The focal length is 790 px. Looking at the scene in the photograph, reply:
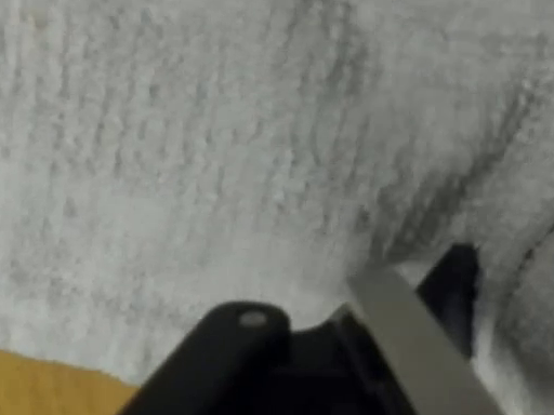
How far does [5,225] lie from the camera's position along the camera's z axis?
0.560 feet

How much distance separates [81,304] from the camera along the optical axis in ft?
0.57

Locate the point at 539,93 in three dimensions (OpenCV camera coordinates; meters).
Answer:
(0.048, -0.021, 0.141)

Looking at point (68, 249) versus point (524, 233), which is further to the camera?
point (68, 249)

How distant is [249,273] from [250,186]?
1.9cm

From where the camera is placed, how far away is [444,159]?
0.15 metres

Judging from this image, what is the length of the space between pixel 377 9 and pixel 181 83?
0.04 metres

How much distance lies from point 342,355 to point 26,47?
86 mm

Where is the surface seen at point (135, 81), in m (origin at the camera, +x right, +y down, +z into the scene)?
(-0.027, -0.024, 0.153)

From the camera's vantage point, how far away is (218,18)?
14.5 centimetres

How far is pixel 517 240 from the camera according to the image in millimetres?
147

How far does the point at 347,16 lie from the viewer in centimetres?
14.1

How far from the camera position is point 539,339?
0.477ft

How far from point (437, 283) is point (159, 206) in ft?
0.19

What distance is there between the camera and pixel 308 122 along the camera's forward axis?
0.491 ft

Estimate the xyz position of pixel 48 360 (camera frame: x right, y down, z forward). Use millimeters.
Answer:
(-51, 34, 185)

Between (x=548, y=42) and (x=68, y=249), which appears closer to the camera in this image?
(x=548, y=42)

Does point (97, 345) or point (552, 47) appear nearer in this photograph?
point (552, 47)

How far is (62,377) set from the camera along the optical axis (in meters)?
0.19

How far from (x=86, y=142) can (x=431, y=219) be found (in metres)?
0.07

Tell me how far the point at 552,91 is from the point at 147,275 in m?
0.09
